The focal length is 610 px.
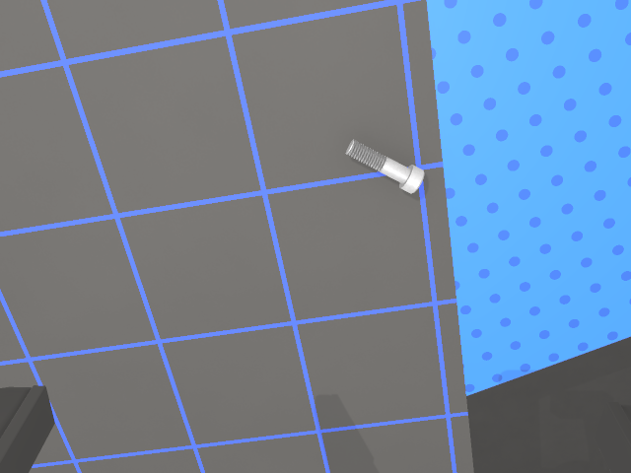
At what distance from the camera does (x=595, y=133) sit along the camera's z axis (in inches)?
8.32

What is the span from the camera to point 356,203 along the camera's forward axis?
0.225 meters

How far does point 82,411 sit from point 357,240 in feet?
0.473

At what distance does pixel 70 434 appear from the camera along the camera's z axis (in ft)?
0.901

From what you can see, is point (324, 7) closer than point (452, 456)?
Yes

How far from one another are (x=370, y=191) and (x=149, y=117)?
82mm

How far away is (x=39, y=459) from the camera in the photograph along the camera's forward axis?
281 mm

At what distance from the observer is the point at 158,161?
221 millimetres

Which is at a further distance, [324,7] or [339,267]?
[339,267]

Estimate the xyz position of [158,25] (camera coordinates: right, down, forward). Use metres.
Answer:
(-0.051, -0.069, 0.202)

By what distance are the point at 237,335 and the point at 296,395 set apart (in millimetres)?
38

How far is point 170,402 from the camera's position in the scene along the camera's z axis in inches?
10.45

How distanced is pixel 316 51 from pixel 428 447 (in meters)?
0.176

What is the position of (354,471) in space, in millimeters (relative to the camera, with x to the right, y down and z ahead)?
(18, 107, 278)

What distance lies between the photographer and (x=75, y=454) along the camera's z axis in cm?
28.0

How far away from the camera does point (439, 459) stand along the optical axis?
0.274m

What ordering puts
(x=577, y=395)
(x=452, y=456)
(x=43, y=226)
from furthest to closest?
(x=577, y=395), (x=452, y=456), (x=43, y=226)
